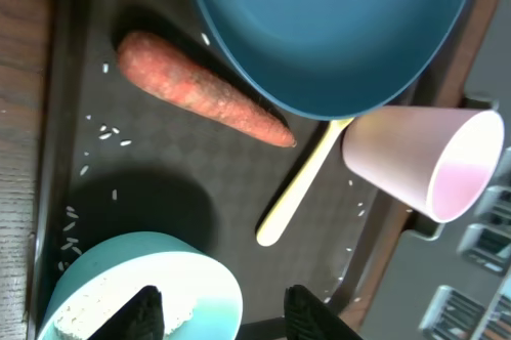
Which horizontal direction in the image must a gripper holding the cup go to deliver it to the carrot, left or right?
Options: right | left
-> left
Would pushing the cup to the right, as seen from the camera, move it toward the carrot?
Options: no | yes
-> no
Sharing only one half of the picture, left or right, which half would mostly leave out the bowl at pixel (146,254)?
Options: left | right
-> right
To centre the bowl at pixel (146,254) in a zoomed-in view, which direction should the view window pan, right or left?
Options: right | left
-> left
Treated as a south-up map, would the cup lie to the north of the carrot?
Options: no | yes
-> yes
